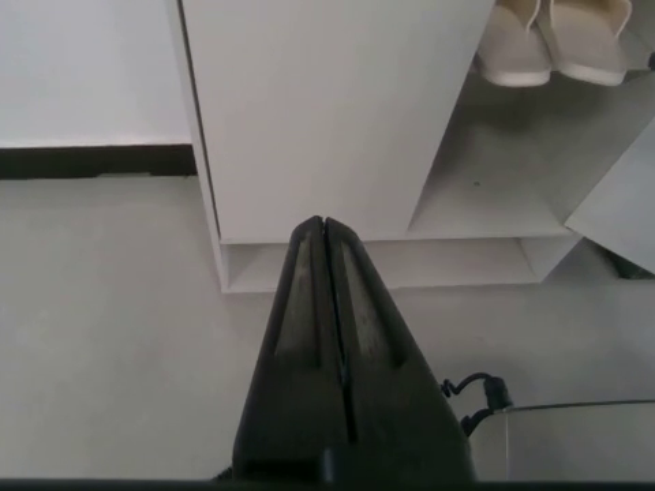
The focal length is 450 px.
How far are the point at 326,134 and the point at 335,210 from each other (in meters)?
0.106

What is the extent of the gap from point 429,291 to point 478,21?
15.08 inches

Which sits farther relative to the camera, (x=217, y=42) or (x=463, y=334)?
(x=463, y=334)

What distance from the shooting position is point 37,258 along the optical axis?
59.8cm

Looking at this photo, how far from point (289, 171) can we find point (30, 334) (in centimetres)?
40.3

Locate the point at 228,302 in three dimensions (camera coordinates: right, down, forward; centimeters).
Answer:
(-13.6, 7.8, 60.3)

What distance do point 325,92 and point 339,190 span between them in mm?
121

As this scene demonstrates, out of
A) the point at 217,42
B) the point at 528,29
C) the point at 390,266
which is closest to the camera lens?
the point at 217,42

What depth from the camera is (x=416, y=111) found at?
417 millimetres

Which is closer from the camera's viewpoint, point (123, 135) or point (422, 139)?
point (422, 139)

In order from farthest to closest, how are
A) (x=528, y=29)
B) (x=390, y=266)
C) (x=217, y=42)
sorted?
(x=390, y=266)
(x=528, y=29)
(x=217, y=42)

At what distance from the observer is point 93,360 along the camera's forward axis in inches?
20.97

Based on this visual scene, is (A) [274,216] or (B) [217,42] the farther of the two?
(A) [274,216]

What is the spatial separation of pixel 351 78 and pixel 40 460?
0.519 metres

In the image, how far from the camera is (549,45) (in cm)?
45.5

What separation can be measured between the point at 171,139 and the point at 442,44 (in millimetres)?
456

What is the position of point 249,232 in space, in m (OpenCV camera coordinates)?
(-0.092, -0.015, 0.514)

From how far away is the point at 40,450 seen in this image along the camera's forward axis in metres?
0.471

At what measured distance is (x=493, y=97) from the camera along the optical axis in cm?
69.7

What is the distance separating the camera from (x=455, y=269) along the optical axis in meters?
0.666

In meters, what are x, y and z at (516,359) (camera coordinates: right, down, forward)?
(0.249, 0.151, 0.610)

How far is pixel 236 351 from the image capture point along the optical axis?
0.566 metres

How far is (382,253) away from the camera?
2.180 feet
